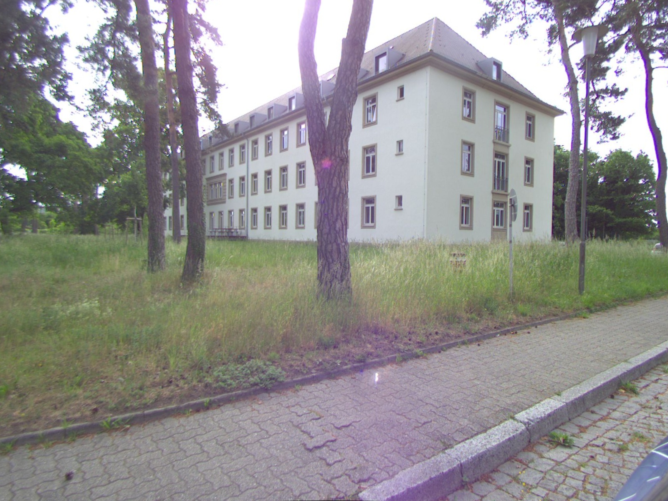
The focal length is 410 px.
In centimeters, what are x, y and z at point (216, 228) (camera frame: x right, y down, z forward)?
(-1461, -267, 5150)

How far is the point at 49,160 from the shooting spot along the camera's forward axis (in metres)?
38.2

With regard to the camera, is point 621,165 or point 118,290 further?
point 621,165

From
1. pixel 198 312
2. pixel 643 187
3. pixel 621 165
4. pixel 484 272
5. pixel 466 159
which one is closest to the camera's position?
pixel 198 312

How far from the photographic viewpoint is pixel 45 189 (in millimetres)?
38400

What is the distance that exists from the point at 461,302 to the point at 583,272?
3.81 m

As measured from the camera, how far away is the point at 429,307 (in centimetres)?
609

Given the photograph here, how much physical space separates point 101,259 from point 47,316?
1146cm

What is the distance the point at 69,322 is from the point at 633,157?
81322 millimetres

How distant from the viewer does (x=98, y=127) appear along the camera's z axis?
5.25 metres

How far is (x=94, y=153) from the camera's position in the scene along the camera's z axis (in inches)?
1895

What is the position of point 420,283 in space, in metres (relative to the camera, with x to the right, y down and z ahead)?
(1.47, 0.54, 7.05)

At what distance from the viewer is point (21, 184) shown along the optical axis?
39.8 meters

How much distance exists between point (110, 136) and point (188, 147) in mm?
3941

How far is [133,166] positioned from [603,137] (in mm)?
46189

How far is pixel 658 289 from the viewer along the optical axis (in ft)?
34.7

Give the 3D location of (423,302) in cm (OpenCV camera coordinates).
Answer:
(136, 76, 636)

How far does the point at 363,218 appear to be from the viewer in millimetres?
29979

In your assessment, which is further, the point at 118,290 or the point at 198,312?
the point at 118,290

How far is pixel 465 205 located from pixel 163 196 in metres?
21.9

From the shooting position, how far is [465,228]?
27.8m

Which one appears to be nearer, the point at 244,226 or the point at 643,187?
the point at 244,226

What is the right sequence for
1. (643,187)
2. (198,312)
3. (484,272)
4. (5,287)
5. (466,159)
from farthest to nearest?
(643,187) → (466,159) → (5,287) → (484,272) → (198,312)
